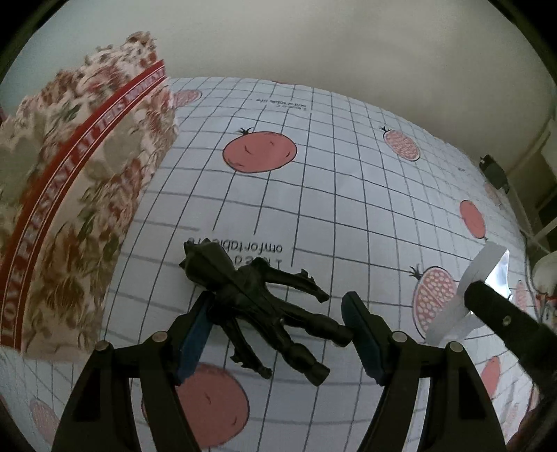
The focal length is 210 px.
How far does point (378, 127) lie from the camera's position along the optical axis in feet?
0.82

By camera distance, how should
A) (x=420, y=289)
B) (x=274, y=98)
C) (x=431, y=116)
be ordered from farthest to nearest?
(x=431, y=116), (x=274, y=98), (x=420, y=289)

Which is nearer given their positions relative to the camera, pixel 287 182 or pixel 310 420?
pixel 310 420

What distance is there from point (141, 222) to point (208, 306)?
9.9 cm

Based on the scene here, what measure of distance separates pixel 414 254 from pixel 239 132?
8.15 inches

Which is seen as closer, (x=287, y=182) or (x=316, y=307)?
(x=316, y=307)

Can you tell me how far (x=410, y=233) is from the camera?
170mm

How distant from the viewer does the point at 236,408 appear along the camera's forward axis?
96 mm

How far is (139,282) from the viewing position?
0.12m

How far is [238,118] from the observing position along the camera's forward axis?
0.21m

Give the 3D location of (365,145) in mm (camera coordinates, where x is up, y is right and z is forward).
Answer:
(110, 104, 220)

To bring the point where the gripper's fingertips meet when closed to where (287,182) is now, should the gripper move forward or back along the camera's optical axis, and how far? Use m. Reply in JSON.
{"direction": "forward", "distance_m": 0.046}

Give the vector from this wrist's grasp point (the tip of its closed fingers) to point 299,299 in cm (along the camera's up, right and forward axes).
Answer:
(-0.4, 1.5, 0.3)

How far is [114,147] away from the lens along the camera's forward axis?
10.0 cm

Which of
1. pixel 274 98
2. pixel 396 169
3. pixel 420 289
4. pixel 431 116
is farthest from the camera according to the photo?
pixel 431 116

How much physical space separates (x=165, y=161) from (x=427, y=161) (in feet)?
1.08

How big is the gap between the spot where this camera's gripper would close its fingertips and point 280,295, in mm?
4

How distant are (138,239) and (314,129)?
0.688 feet

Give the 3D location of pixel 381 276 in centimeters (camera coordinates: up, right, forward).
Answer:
(-2.8, 7.9, 14.7)

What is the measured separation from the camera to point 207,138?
0.19m

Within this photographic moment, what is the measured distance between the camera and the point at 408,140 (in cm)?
25.1

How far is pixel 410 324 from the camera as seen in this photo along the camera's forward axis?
0.13m

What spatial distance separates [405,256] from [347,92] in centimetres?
33.9

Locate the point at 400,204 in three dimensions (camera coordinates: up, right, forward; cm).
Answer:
(3.4, 12.1, 18.4)

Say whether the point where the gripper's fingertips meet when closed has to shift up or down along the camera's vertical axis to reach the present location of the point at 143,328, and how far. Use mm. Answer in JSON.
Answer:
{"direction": "down", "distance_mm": 23}

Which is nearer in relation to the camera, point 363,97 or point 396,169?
point 396,169

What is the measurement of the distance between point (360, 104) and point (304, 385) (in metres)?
0.37
